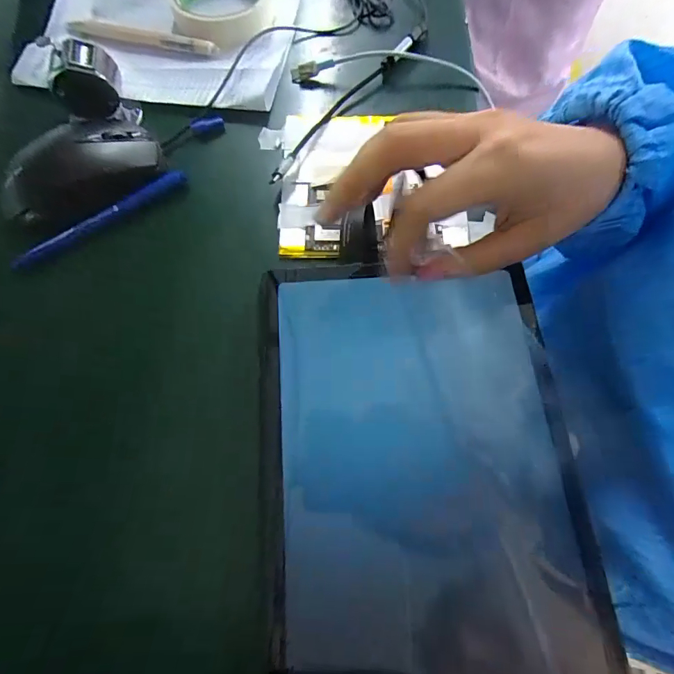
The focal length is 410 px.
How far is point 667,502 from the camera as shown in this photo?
203mm

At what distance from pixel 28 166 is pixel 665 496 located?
0.413 metres

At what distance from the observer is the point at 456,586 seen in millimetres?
298

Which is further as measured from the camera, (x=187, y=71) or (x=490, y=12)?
(x=490, y=12)

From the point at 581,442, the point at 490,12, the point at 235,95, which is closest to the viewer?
the point at 581,442

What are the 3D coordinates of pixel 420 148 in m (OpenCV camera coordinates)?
(0.034, -0.077, 0.167)

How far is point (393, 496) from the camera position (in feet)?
1.277

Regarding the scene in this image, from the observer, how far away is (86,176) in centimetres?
28.1

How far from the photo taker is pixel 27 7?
387 mm

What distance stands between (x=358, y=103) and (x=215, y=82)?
0.380ft

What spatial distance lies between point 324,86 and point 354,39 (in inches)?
2.10

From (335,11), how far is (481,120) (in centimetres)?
30.0

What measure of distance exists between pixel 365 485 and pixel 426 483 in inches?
2.32

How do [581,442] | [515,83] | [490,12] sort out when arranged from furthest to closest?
[515,83] > [490,12] > [581,442]

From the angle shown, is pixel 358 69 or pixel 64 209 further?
pixel 358 69

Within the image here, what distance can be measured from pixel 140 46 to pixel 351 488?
43.8cm

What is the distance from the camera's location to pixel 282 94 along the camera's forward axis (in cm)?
33.0

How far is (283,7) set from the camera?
1.172 ft

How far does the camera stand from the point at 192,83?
333 millimetres

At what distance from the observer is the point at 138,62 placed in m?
0.346

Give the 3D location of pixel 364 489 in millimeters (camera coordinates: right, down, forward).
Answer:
(27, 147, 396)

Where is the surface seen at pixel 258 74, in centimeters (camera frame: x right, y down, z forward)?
(-6.3, -20.9, 32.6)

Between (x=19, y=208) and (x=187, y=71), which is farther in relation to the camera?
(x=187, y=71)
